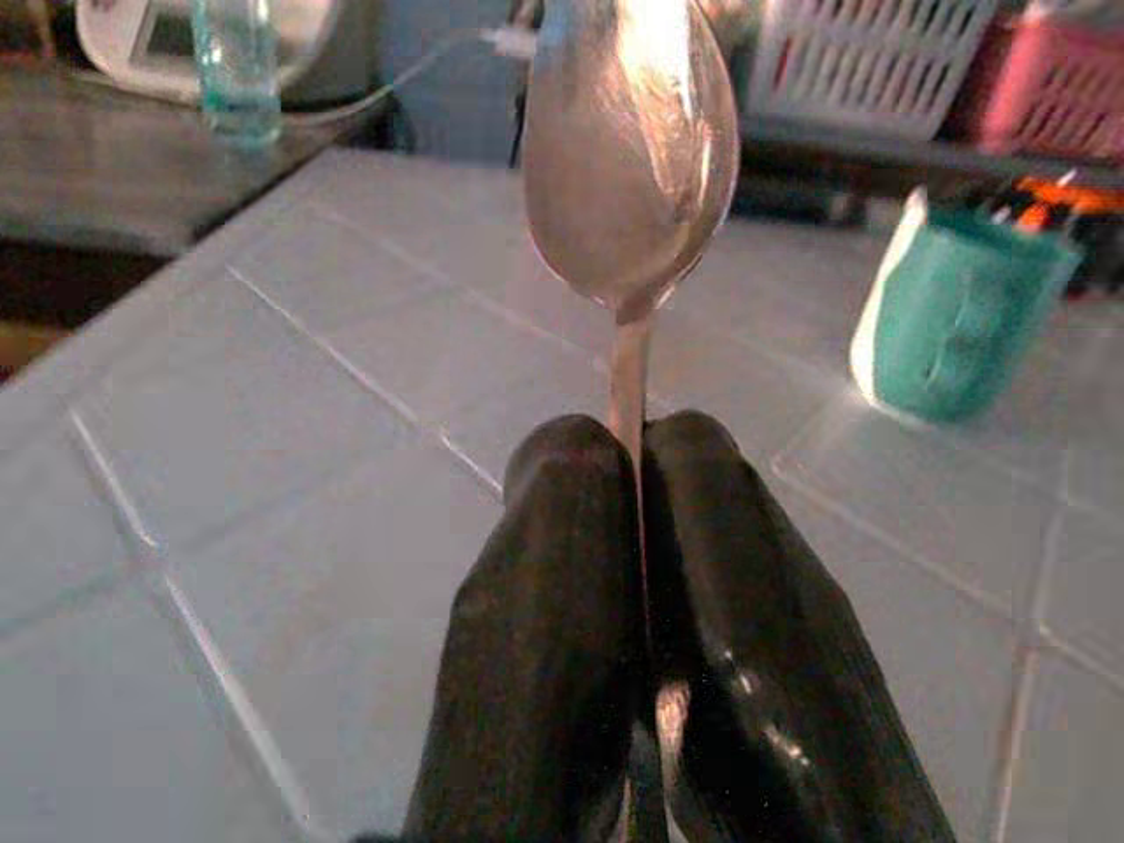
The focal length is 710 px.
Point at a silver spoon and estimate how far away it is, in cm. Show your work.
Location: (631, 141)
Edge pixels: (533, 236), (710, 236)
Apparent size = 710 − 533 = 177 px
True size ≈ 3.1 cm
Distance from the camera = focal length × true size / apparent size = 710 × 3.1 / 177 = 12.4 cm
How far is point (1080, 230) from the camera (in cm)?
55.1
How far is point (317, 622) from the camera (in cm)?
18.4
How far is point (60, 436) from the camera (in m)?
0.241
